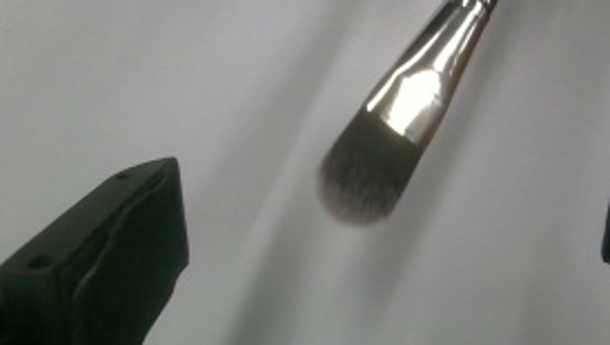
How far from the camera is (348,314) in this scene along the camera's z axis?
6.34 inches

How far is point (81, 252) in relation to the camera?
0.067m

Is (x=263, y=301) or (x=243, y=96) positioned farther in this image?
(x=243, y=96)

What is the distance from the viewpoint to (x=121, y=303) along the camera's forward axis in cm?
7.5

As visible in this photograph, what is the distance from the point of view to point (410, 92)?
0.108m

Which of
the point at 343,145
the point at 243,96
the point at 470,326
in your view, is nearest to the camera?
the point at 343,145

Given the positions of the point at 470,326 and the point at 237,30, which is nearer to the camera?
the point at 470,326

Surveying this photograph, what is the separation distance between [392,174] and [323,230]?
0.214ft

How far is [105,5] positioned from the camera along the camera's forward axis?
0.629 ft

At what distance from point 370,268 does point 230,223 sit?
5.0 centimetres

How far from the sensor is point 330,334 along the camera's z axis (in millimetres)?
159

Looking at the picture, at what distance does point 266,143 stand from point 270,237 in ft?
0.111

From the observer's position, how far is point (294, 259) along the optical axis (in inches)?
6.53

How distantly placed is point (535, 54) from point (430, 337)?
122mm

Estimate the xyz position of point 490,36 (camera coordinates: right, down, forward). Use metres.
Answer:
(0.078, -0.057, 0.194)

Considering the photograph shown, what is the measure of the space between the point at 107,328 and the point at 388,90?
7.2cm

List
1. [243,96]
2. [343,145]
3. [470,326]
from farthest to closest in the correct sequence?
[243,96] > [470,326] > [343,145]

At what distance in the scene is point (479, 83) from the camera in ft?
0.615

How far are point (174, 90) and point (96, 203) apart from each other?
110 mm

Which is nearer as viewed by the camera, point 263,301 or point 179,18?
point 263,301

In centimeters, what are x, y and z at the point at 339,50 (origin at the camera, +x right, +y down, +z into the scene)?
(1.4, -4.9, 19.0)

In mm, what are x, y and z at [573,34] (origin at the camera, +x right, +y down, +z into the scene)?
(116, -60, 196)

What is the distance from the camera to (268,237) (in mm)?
168
